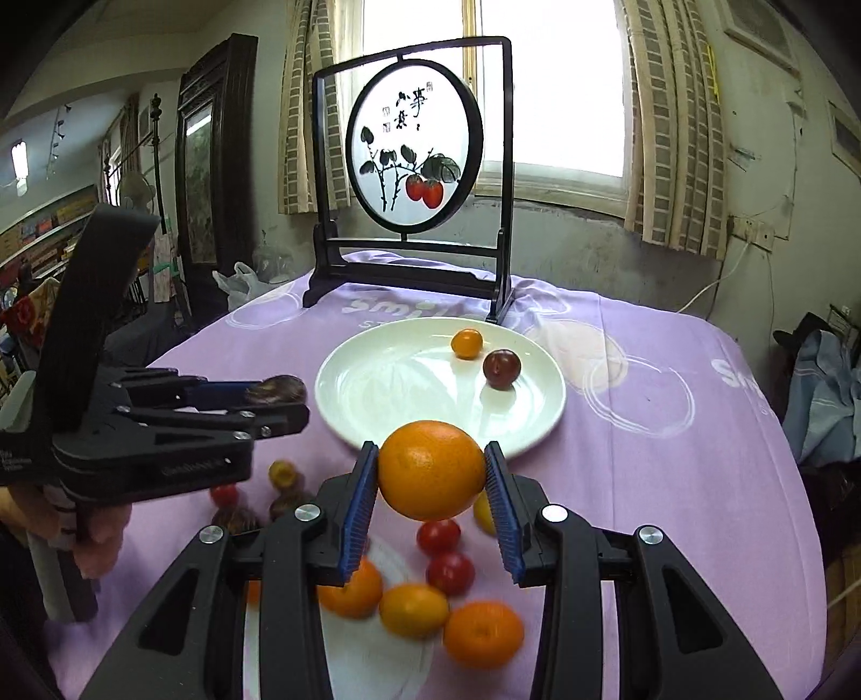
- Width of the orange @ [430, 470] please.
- roughly 3.6 cm
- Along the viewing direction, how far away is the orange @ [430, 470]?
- roughly 10.0 cm
